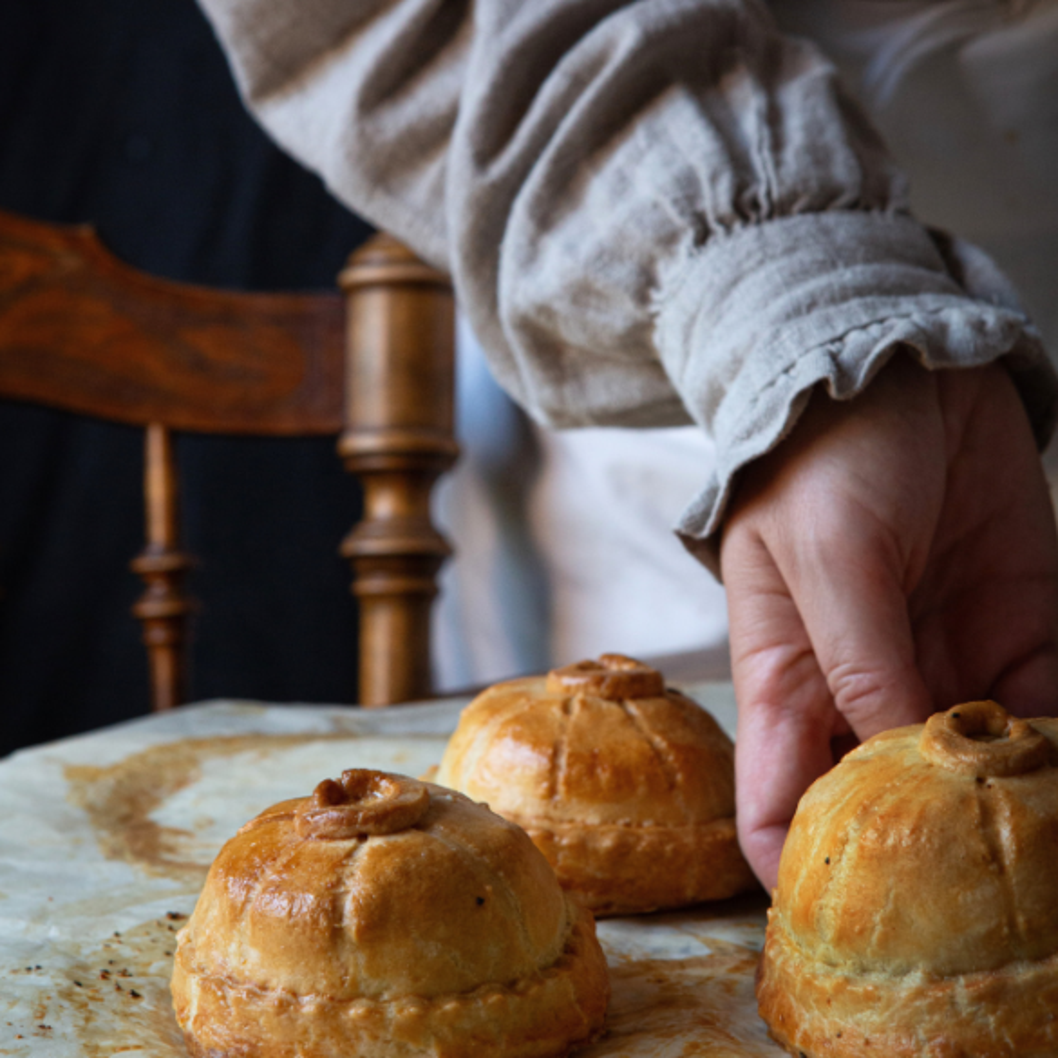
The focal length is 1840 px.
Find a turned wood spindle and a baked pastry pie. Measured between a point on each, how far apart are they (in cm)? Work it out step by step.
Turned wood spindle: at (396, 460), depth ≈ 91.4 cm
Baked pastry pie: at (606, 782), depth ≈ 55.1 cm
Difference in the image plane ≈ 14.1 cm
Depth difference = 91.4 − 55.1 = 36.3 cm
Straight-line distance = √(difference in the image plane² + depth difference²) = √(14.1² + 36.3²) = 38.9 cm
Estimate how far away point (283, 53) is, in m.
0.75
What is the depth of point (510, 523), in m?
1.07
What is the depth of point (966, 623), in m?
0.55
